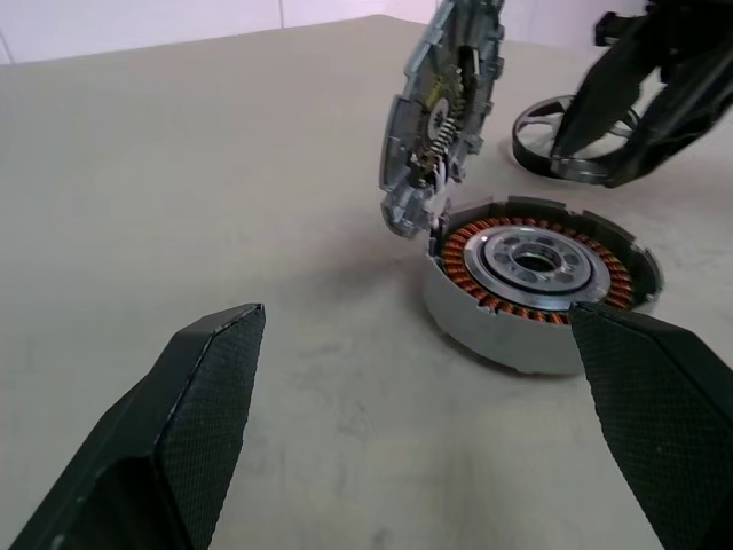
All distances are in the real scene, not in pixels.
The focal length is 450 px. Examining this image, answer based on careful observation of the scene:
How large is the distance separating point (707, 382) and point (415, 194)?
0.093 m

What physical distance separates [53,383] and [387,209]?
112 mm

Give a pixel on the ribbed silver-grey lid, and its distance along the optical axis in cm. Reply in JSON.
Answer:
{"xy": [441, 108], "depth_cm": 13.3}

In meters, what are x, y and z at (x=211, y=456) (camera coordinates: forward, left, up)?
(0.069, 0.024, -0.028)

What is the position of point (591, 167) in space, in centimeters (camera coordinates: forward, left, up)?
(16.8, -8.5, 4.2)

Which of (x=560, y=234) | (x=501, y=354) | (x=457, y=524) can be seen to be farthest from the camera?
(x=560, y=234)

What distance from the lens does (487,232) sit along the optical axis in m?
0.166

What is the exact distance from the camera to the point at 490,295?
141 mm

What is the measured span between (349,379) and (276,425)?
26 mm

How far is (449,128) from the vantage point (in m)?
0.145

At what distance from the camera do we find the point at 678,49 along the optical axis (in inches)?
6.67

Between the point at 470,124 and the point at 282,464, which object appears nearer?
the point at 282,464

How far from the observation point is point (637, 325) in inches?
3.00

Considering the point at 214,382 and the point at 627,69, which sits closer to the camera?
the point at 214,382

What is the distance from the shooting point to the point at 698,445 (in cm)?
6.1

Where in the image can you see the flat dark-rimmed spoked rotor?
(548,167)

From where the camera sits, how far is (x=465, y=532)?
0.333 ft

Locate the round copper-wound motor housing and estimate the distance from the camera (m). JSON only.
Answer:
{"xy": [534, 269], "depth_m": 0.153}

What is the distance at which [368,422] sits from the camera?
125 millimetres

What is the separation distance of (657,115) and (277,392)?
0.481 feet
